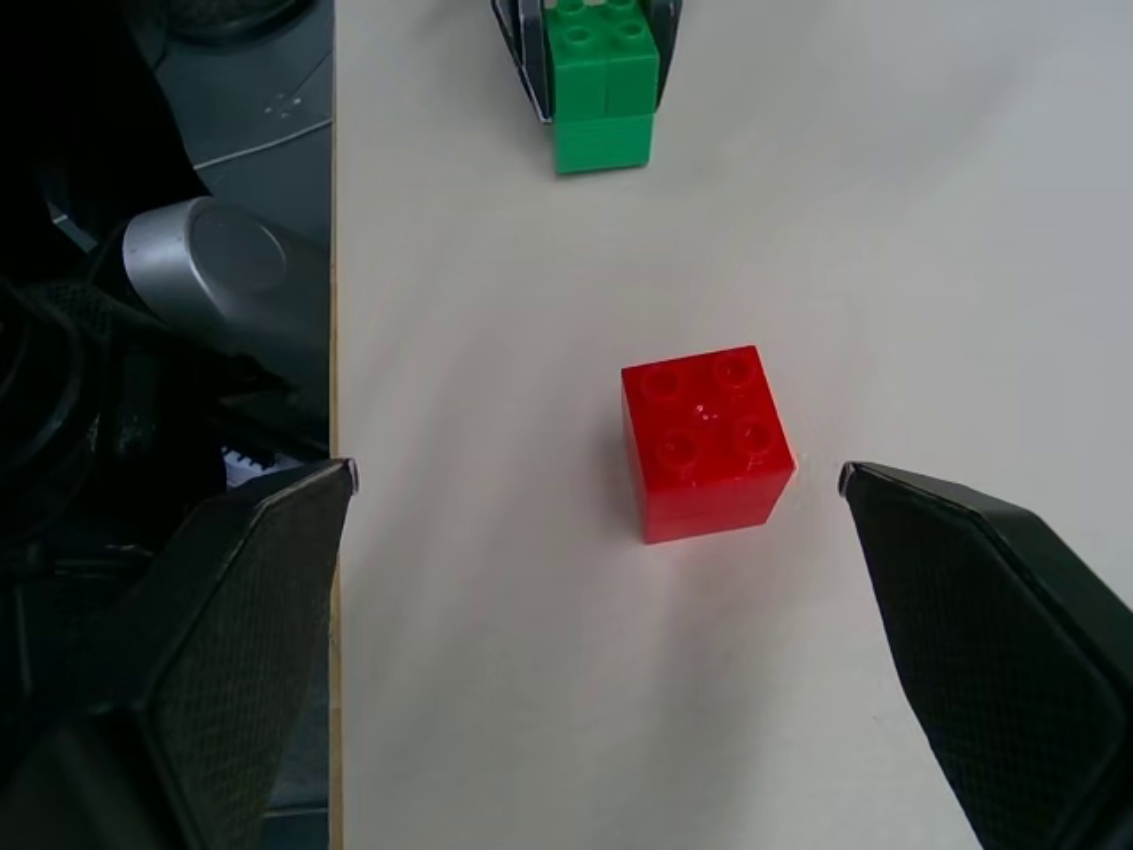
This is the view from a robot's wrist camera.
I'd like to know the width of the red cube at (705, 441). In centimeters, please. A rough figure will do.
About 3 centimeters across.

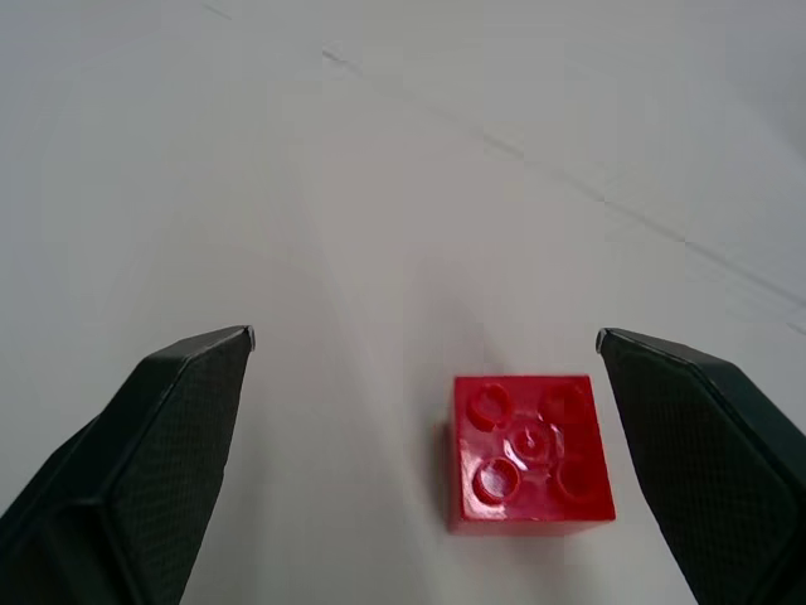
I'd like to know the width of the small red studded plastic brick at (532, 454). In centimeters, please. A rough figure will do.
About 3 centimeters across.

